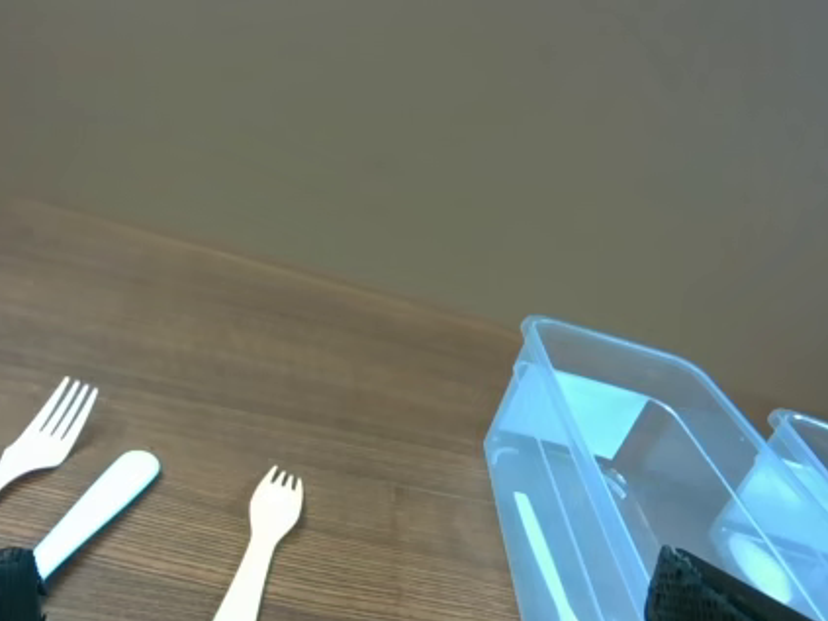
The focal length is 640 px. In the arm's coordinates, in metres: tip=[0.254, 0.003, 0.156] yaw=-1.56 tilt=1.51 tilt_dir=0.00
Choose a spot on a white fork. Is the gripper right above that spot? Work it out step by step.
White fork: at (40, 449)
Where the gripper would land: below the image
Gap right in the image ≈ -0.116 m
Gap up in the image ≈ 0.193 m
Image right, in the arm's axes = (cos(yaw), sin(yaw)) = (cos(-1.56), sin(-1.56)) = (0.011, -1.000)
Image up, in the arm's axes = (-sin(yaw), cos(yaw)) = (1.000, 0.011)
Move = gap right × image right + gap up × image up = -0.116 × (0.011, -1.000) + 0.193 × (1.000, 0.011) = (0.192, 0.118) m
Target = tip + move = (0.254, 0.003) + (0.192, 0.118) = (0.446, 0.121) m
Length of the move = √(0.192² + 0.118²) = 0.225 m
Lined up (within 0.02 m)? 0.225 ≥ 0.02, so no
